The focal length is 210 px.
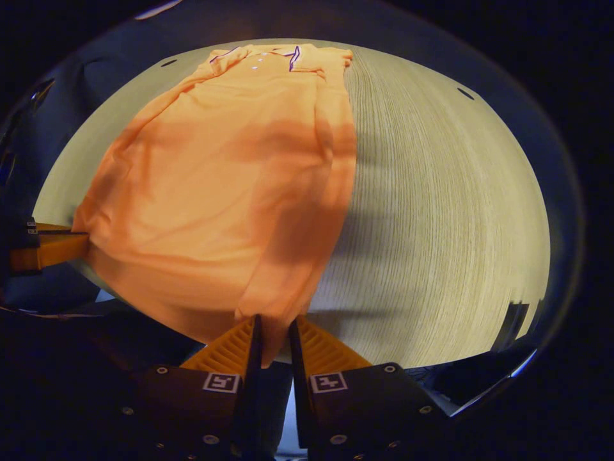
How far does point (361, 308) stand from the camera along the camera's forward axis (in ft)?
0.47

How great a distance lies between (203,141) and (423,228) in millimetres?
225

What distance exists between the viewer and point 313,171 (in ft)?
0.52

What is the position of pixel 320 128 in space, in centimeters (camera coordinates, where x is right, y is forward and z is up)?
(1.7, 17.1, 10.7)

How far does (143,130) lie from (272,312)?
0.28 metres

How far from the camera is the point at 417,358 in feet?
0.43

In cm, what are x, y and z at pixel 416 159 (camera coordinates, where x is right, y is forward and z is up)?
(11.6, 18.1, 8.2)

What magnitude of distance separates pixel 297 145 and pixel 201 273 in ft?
0.48

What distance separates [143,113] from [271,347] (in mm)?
333

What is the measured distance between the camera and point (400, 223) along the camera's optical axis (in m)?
0.16

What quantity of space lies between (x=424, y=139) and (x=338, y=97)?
0.11 meters

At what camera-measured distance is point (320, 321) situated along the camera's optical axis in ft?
0.46

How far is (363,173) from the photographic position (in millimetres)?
172

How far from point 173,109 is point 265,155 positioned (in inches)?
6.52

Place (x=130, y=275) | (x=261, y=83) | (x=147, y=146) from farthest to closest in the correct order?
(x=261, y=83), (x=147, y=146), (x=130, y=275)

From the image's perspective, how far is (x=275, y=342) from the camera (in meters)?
0.13

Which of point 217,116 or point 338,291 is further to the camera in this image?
point 217,116

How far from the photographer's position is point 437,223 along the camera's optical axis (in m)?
0.16

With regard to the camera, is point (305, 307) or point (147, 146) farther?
point (147, 146)

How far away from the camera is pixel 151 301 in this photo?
13.4cm

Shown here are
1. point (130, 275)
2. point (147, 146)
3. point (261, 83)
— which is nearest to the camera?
point (130, 275)

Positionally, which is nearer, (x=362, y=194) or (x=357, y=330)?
(x=357, y=330)

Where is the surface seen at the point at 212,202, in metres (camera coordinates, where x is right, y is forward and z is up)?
(-0.077, 0.155, 0.027)
